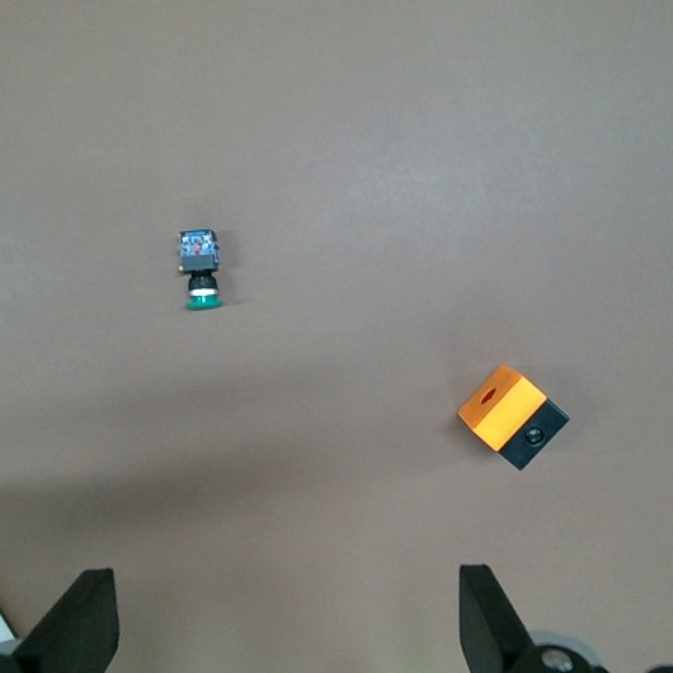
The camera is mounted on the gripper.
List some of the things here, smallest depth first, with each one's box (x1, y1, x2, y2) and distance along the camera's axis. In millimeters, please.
1. orange and black block: [459, 365, 569, 469], 565 mm
2. small blue electronic component: [180, 229, 223, 311], 588 mm

